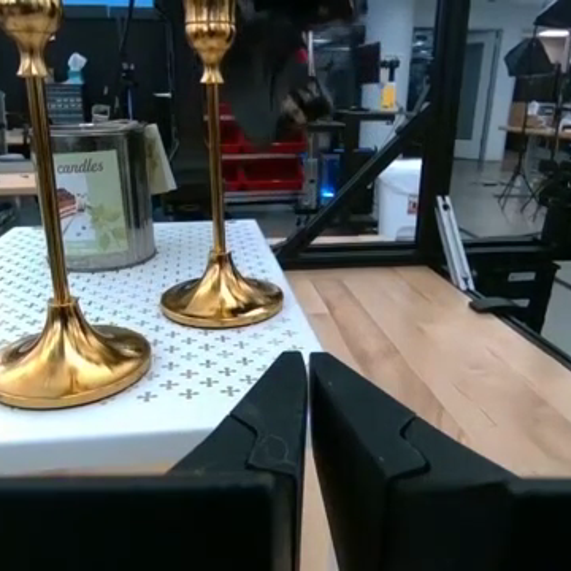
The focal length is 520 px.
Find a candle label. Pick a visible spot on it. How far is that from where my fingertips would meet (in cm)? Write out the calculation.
Where the fingertips would meet: pixel (308, 380), depth ≈ 11.0 cm
Candle label: pixel (89, 189), depth ≈ 30.7 cm
Ahead = object depth - fingertip depth = 30.7 - 11.0 = 19.7 cm
Right of the fingertips ≈ -11.3 cm
Down from the fingertips ≈ -8.0 cm
Straight-line distance = sqrt(ahead^2 + right^2 + down^2) = sqrt(19.7^2 + (-11.3)^2 + (-8.0)^2) = 24.1 cm
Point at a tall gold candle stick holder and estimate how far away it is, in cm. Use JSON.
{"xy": [75, 364], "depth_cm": 19.6}
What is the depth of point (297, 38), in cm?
35.4
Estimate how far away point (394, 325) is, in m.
0.59
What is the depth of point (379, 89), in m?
3.53
